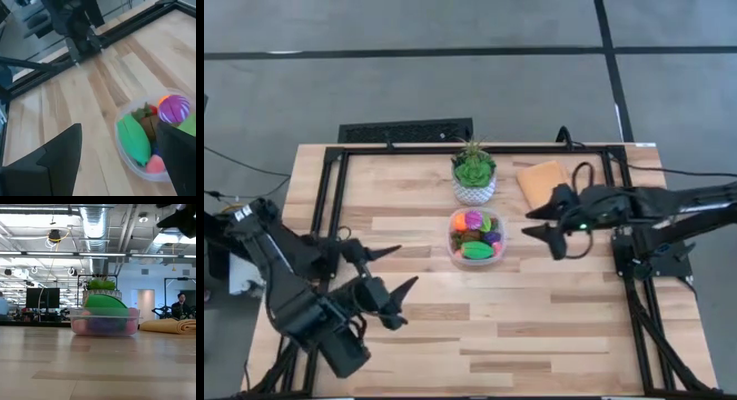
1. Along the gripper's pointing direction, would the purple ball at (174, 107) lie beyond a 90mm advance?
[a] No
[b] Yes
b
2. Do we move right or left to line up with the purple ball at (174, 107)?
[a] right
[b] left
a
